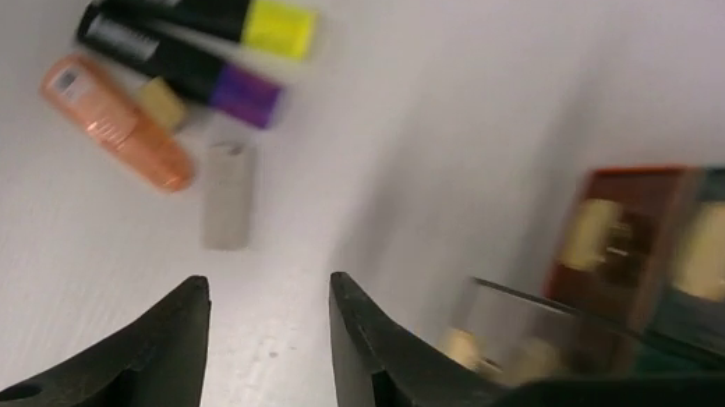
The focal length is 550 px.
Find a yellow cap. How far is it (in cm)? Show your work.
Position in the image: (278, 28)
Edges: (246, 18), (311, 37)
Size in pixels = √((311 − 246)² + (37 − 18)²) = 68 px
True size ≈ 3.3 cm
Depth = focal length × true size ÷ size in pixels = 550 × 3.3 ÷ 68 = 26.7 cm
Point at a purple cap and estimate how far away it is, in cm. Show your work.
Position in the image: (244, 95)
Edges: (217, 84), (273, 108)
Size in pixels = √((273 − 217)² + (108 − 84)²) = 61 px
True size ≈ 3.0 cm
Depth = focal length × true size ÷ size in pixels = 550 × 3.0 ÷ 61 = 27.0 cm
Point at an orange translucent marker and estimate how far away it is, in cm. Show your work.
Position in the image: (77, 84)
Edges: (53, 65), (190, 182)
Size in pixels = √((190 − 53)² + (182 − 65)²) = 180 px
True size ≈ 8.6 cm
Depth = focal length × true size ÷ size in pixels = 550 × 8.6 ÷ 180 = 26.3 cm
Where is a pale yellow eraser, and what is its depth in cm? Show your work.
Position in the image: (156, 98)
Edges: (144, 86), (181, 123)
Size in pixels = √((181 − 144)² + (123 − 86)²) = 52 px
True size ≈ 2.4 cm
Depth = focal length × true size ÷ size in pixels = 550 × 2.4 ÷ 52 = 25.4 cm
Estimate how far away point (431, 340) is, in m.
0.32
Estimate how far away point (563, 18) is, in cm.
31.4
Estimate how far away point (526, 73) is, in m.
0.31
